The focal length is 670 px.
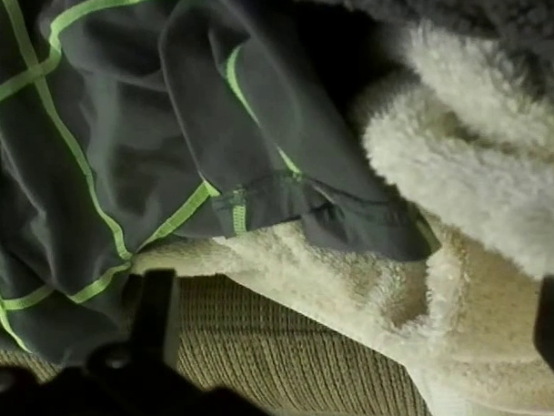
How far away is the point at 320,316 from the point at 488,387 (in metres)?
0.093

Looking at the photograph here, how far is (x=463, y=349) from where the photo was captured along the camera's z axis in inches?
10.03

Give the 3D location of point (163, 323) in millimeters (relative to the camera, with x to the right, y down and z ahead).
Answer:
(-22, 23, 128)

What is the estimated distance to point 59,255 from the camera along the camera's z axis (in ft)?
1.158

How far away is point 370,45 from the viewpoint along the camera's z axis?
0.183 meters

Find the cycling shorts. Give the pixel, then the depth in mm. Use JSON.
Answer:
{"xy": [119, 123], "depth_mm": 295}

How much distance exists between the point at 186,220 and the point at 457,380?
14.3 cm

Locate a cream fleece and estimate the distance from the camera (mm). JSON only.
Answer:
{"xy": [520, 169], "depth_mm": 141}

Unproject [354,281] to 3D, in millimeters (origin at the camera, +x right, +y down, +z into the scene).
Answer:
(33, 32, 287)

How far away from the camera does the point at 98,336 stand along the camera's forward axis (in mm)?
387

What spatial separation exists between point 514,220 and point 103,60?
190 millimetres

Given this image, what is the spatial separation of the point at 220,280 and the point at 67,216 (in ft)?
0.346

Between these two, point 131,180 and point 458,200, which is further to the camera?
point 131,180

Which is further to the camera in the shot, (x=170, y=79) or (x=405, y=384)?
(x=405, y=384)

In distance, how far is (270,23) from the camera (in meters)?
0.194

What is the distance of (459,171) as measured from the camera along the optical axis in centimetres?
14.9

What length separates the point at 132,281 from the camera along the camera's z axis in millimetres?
412

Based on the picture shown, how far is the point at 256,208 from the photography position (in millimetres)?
285

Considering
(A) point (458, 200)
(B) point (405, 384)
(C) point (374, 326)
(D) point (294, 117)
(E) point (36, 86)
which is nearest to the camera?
(A) point (458, 200)
